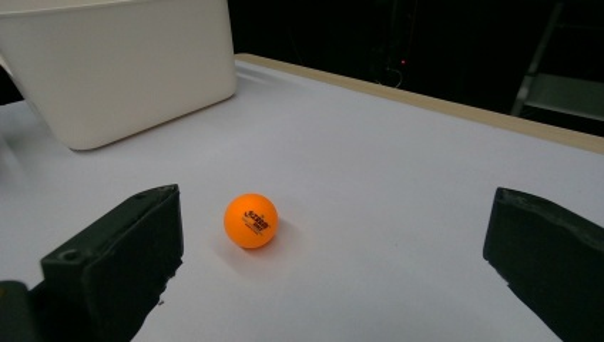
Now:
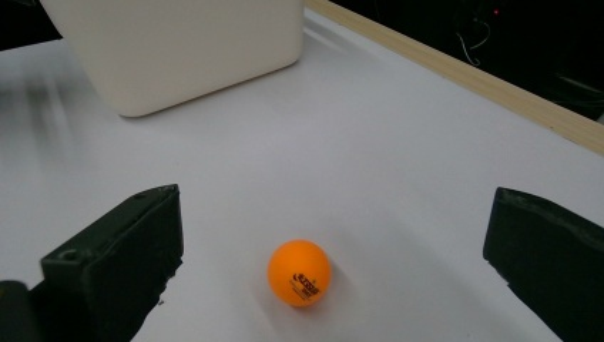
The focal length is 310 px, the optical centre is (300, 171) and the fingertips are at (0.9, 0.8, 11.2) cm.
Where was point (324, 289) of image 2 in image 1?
[273, 228]
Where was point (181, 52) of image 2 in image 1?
[130, 88]
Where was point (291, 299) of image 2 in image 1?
[245, 240]
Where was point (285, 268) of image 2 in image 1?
[237, 210]
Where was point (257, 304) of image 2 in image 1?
[217, 256]
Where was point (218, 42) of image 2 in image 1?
[162, 79]
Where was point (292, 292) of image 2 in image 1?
[245, 228]
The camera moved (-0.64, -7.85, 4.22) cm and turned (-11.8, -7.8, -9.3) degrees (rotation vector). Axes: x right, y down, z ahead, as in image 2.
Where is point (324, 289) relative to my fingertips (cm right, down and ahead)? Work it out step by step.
Match in image 1: (273, 228)
Lens distortion: small
Corrected for the turn = (273, 228) rotated by (11.8, 7.8, 9.3) degrees = (312, 162)
Shift in y = 162 - 289 = -127 px
Pixels from centre = 162 - 171 = -9 px
Depth = (focal length · move down - pixels from centre · move ahead) / shift = (310 · (-7.85) - (-9) · 4.22) / (-127) = (-2433.5 - (-37.98)) / (-127) = -2395.52 / (-127) = 18.9 cm
Right of the camera = (x - centre x) · depth / focal length = (324 - 300) · 18.9 / 310 = 1.5 cm
Down from the camera = (y - centre y) · depth / focal length = (289 - 171) · 18.9 / 310 = 7.2 cm
Offset = (right, down, depth) - fingertips = (1.5, 7.2, 18.9) - (0.9, 0.8, 11.2) = (0.6, 6.4, 7.7) cm
Is that point where the fingertips would close? no
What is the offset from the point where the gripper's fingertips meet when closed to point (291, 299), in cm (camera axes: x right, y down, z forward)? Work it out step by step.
Match in image 1: (245, 240)
Lens distortion: small
Corrected for the turn = (245, 240) rotated by (11.8, 7.8, 9.3) degrees = (284, 169)
Shift in y = 169 - 299 = -130 px
Pixels from centre = 169 - 171 = -2 px
Depth = (focal length · move down - pixels from centre · move ahead) / shift = (310 · (-7.85) - (-2) · 4.22) / (-130) = (-2433.5 - (-8.44)) / (-130) = -2425.06 / (-130) = 18.7 cm
Right of the camera = (x - centre x) · depth / focal length = (291 - 300) · 18.7 / 310 = -0.5 cm
Down from the camera = (y - centre y) · depth / focal length = (299 - 171) · 18.7 / 310 = 7.7 cm
Offset = (right, down, depth) - fingertips = (-0.5, 7.7, 18.7) - (0.9, 0.8, 11.2) = (-1.4, 6.9, 7.5) cm
Is that point where the fingertips would close? no
